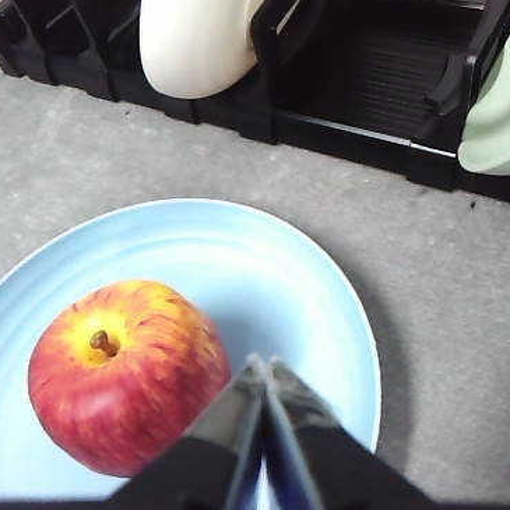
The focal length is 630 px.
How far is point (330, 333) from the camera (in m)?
0.272
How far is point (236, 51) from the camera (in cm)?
29.2
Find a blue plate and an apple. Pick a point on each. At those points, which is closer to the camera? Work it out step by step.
Blue plate: pixel (277, 299), depth ≈ 29.1 cm
Apple: pixel (129, 363), depth ≈ 21.8 cm
Depths: 21.8 < 29.1
Closer: apple
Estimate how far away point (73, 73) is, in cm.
40.1
